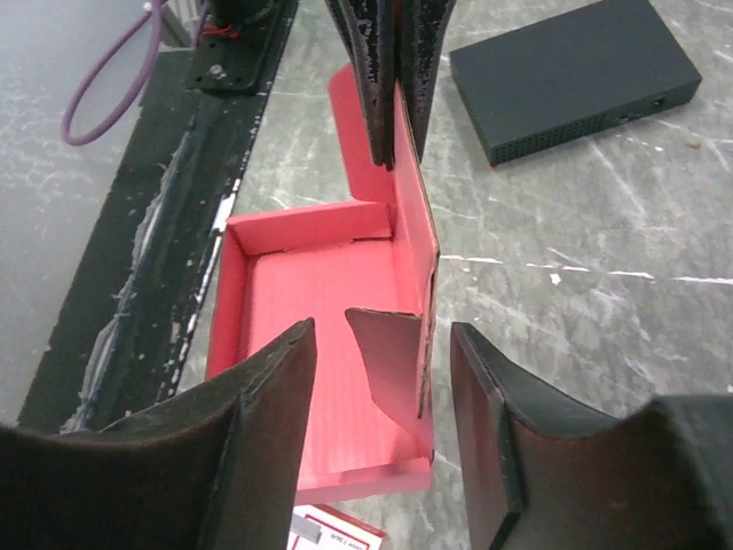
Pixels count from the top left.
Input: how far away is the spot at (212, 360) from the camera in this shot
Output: Looks like 20.4 centimeters.
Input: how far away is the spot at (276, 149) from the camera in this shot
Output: Looks like 42.7 centimeters.
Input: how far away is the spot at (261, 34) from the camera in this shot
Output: Looks like 46.7 centimeters.
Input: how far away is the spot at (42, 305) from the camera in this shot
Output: Looks like 41.7 centimeters.
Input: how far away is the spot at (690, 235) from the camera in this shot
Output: Looks like 32.0 centimeters.
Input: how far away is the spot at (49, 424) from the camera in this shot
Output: Looks like 37.5 centimeters.
